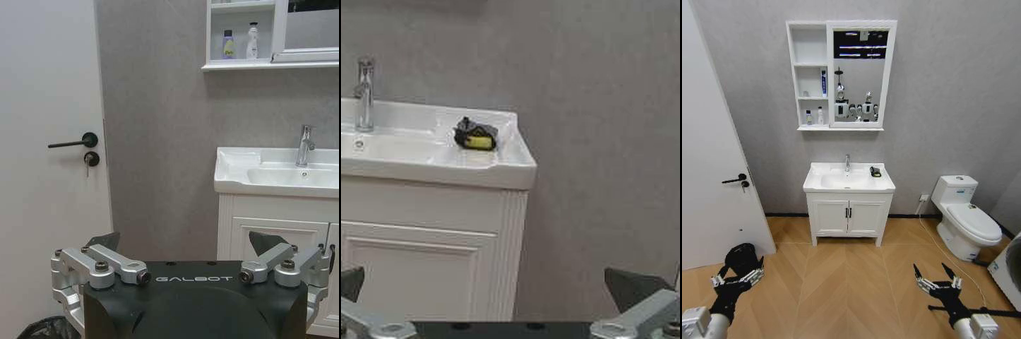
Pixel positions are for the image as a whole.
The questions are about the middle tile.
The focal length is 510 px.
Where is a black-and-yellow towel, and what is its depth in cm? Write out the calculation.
Position in the image: (476, 135)
Opposite edges: (454, 132), (496, 137)
Apparent size = √((496 − 454)² + (137 − 132)²) = 42 px
Actual size ≈ 9.4 cm
Depth = focal length × actual size ÷ apparent size = 510 × 9.4 ÷ 42 = 114.1 cm
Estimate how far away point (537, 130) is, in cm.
125.1
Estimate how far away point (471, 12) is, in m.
1.19
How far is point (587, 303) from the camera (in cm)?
134.6
